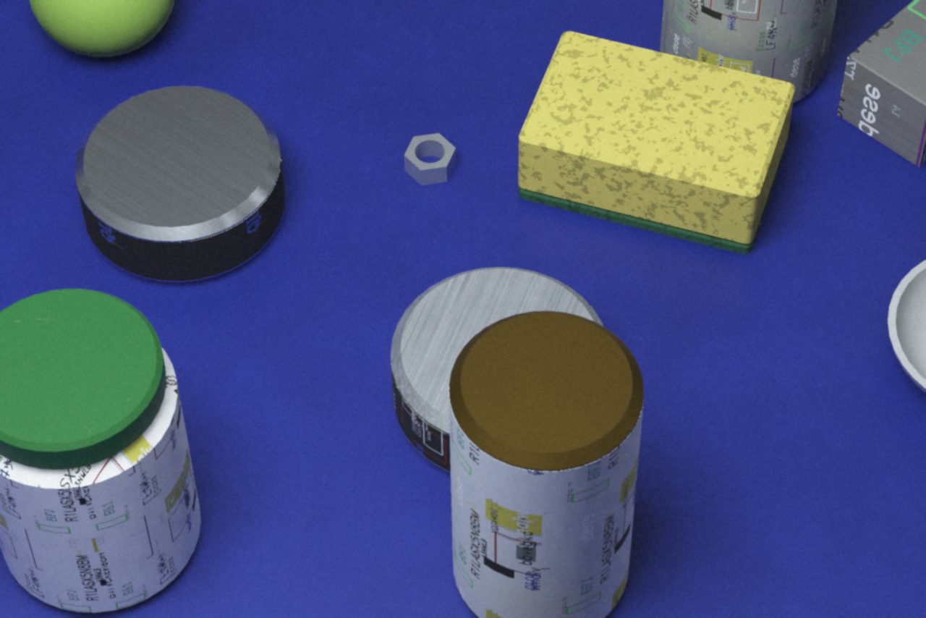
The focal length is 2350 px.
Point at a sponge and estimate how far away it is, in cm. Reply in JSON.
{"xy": [655, 141], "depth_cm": 96.6}
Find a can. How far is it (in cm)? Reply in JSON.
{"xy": [543, 467], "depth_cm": 77.5}
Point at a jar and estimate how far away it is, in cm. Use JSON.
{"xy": [91, 453], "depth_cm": 79.9}
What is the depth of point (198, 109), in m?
0.986
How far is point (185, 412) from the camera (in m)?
0.935
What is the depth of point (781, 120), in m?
0.974
